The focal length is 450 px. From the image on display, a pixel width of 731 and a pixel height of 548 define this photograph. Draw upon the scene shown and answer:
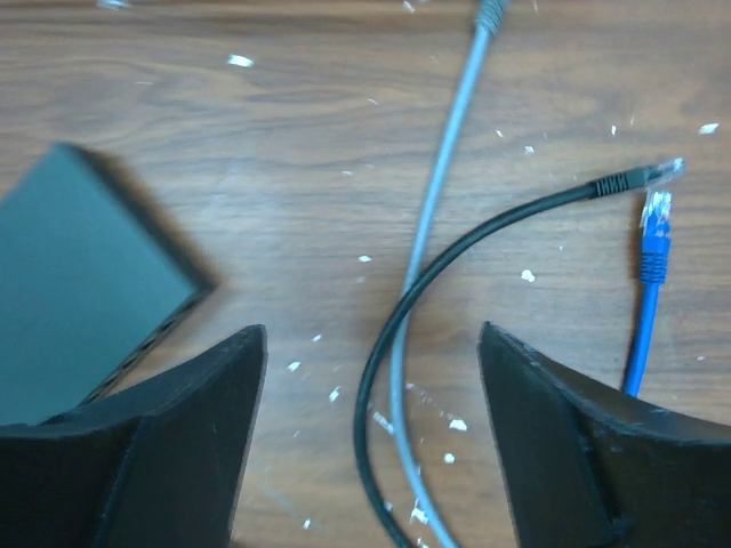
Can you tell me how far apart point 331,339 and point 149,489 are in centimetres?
16.0

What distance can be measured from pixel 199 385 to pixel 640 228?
21.1cm

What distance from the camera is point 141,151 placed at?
236mm

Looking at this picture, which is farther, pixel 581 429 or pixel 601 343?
pixel 601 343

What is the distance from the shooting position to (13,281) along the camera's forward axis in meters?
0.220

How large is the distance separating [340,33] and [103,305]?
0.178 m

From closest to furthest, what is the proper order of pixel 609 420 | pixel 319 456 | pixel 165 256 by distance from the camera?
1. pixel 609 420
2. pixel 165 256
3. pixel 319 456

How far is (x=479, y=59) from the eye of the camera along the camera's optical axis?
213 mm

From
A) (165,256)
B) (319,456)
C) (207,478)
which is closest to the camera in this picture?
(207,478)

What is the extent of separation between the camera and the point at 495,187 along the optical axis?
0.725 feet

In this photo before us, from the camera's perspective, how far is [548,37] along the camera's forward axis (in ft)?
0.703

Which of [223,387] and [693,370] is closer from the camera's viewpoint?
[223,387]

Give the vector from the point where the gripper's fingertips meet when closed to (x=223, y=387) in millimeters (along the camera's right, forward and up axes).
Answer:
(-35, -40, -8)

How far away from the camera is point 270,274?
23.4 cm

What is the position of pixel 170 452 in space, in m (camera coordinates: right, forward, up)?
(-0.038, 0.082, -0.032)

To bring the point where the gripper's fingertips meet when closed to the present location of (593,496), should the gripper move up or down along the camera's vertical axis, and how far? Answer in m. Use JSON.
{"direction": "down", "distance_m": 0.017}

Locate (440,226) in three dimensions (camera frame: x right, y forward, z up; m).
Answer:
(0.033, 0.224, 0.027)

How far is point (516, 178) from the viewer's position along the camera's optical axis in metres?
0.220

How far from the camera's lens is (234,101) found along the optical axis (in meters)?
0.230

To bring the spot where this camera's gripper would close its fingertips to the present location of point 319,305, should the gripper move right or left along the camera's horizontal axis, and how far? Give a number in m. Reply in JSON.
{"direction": "left", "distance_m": 0.027}

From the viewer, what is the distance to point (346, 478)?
237mm

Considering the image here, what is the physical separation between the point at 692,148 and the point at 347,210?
16.8 centimetres

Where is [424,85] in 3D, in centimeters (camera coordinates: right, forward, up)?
(2.5, 22.1, 9.7)

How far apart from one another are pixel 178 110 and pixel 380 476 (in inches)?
8.62

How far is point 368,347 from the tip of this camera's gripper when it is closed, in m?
0.084

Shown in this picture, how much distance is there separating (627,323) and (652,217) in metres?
0.052

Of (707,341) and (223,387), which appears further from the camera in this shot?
(707,341)
